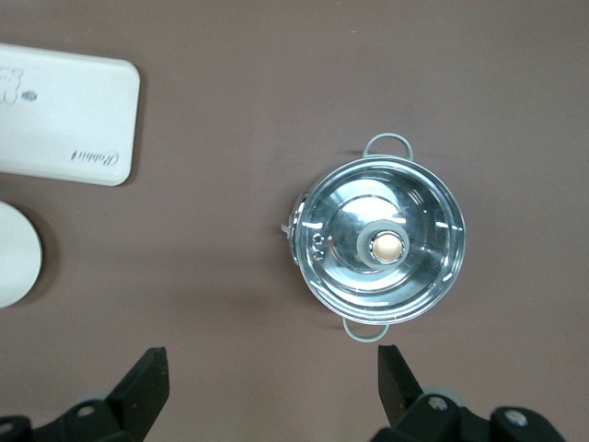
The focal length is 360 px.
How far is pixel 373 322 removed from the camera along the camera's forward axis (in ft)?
1.659

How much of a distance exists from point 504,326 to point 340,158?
0.426 metres

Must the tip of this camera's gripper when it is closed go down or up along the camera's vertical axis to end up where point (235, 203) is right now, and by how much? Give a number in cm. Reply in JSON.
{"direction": "up", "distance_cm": 9.3}

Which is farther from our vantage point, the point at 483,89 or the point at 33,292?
the point at 33,292

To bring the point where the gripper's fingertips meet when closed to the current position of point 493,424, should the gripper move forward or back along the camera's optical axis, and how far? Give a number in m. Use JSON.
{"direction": "back", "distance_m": 0.067}

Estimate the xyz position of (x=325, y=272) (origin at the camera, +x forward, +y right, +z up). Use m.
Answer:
(0.535, 0.043, -0.074)

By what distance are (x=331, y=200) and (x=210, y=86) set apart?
30.3cm

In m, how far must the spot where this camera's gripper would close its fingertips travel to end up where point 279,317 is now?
0.503

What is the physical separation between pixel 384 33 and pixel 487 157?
0.280 metres

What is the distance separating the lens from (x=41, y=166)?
64.1 centimetres

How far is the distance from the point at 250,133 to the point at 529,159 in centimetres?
49.3

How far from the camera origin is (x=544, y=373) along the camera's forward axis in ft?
2.115

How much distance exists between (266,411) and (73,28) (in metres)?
0.780

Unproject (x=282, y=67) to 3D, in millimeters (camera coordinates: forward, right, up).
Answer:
(622, -24, 271)

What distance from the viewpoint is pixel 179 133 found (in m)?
0.635

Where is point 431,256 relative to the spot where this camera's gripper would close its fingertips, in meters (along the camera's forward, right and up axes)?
(0.377, 0.215, 0.008)

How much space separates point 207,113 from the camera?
0.631 meters

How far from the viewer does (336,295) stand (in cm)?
54.0

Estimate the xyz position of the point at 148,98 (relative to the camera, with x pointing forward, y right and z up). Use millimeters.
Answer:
(632, -264, 222)

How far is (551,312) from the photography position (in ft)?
2.089

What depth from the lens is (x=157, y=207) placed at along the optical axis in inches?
25.41

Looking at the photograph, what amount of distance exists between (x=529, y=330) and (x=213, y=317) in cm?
57.6

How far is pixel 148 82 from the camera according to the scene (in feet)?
2.066
